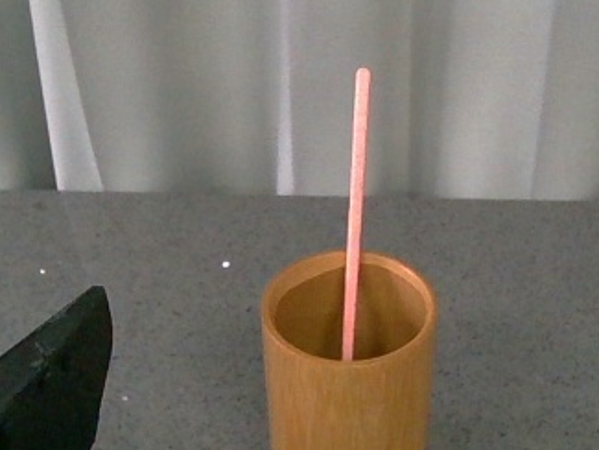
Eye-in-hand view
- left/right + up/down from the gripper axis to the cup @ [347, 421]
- Go 0.005m left and 0.195m down.
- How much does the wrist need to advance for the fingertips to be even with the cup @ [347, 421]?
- Something like 0.140m.
